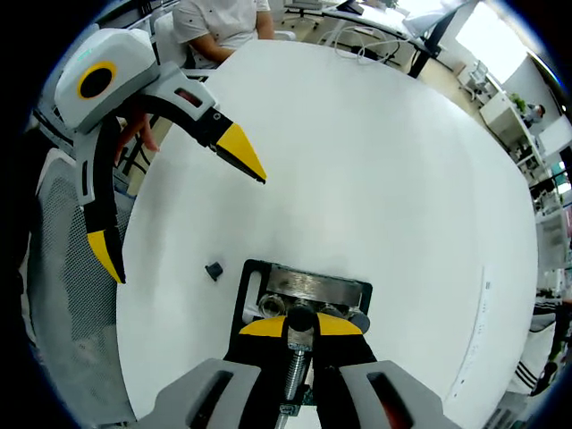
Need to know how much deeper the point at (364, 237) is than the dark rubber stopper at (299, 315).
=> 8.4 cm.
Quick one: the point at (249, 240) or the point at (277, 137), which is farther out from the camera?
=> The point at (277, 137).
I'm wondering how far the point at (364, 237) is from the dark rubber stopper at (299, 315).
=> 12.2 cm.
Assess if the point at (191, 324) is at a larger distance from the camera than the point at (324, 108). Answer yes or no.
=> No.
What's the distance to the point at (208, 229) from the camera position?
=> 19.1 cm.
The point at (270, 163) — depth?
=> 21.4 cm.
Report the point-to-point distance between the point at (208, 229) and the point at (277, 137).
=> 14.1 cm.
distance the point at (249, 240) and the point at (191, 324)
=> 11.8 cm.
